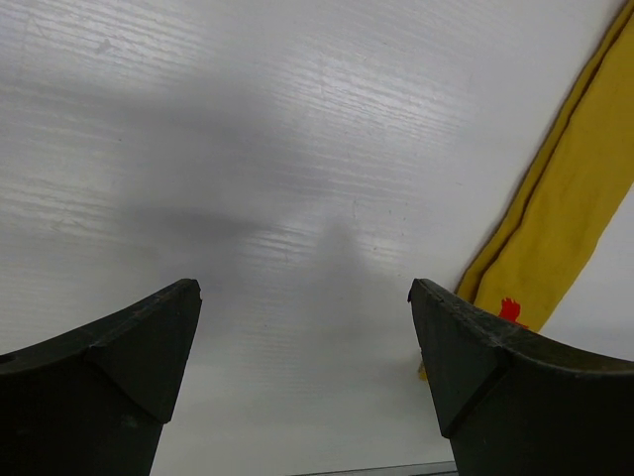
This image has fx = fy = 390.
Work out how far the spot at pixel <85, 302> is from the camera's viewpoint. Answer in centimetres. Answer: 17.6 cm
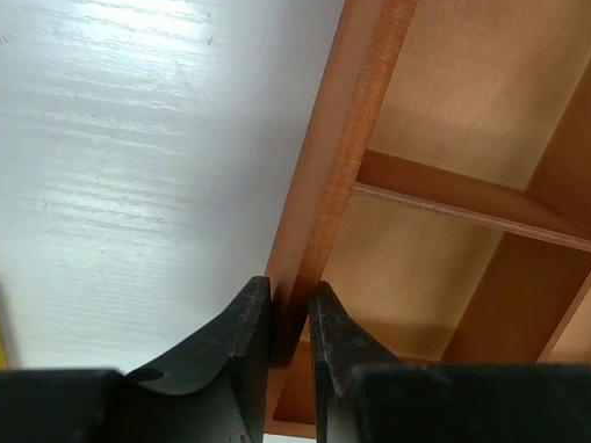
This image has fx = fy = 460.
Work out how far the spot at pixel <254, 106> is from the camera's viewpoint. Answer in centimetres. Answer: 15.5 cm
